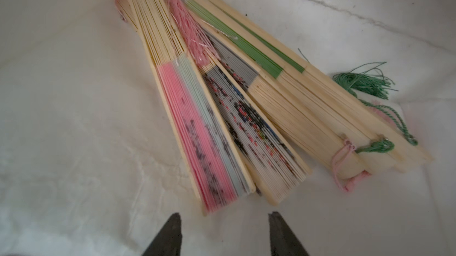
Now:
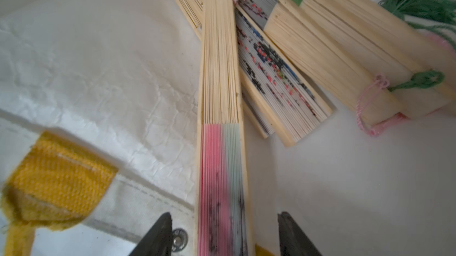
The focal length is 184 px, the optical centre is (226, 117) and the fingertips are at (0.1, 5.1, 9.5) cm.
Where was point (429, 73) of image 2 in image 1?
[383, 142]
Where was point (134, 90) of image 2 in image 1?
[115, 176]
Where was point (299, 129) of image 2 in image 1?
[281, 190]
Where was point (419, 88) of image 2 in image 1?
[378, 153]
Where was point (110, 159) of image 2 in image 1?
out of view
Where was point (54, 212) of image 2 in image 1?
out of view
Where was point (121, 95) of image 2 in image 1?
[99, 188]
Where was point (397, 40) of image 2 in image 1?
[357, 114]
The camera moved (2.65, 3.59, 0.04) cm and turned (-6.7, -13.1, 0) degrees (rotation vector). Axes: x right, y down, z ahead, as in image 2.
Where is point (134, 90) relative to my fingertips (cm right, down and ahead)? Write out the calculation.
Match in image 1: (115, 176)
Lens distortion: small, but non-square pixels can throw off triangulation
Depth by eye ~ 12.2 cm
Right of the camera = (x - centre x) * depth / focal length = (134 - 226) * 12.2 / 184 = -6.1 cm
Down from the camera = (y - centre y) * depth / focal length = (90 - 117) * 12.2 / 184 = -1.8 cm
Offset = (right, down, depth) - fingertips = (-6.1, -1.8, 12.2) - (0.1, 5.1, 9.5) = (-6.2, -6.9, 2.7) cm
Between the fingers? no
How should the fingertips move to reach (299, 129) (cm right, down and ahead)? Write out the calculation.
Match in image 1: (281, 190)
Lens distortion: small, but non-square pixels can throw off triangulation
Depth by eye ~ 13.6 cm
Right of the camera = (x - centre x) * depth / focal length = (299 - 226) * 13.6 / 184 = 5.4 cm
Down from the camera = (y - centre y) * depth / focal length = (129 - 117) * 13.6 / 184 = 0.9 cm
Offset = (right, down, depth) - fingertips = (5.4, 0.9, 13.6) - (0.1, 5.1, 9.5) = (5.3, -4.2, 4.1) cm
Between the fingers? no
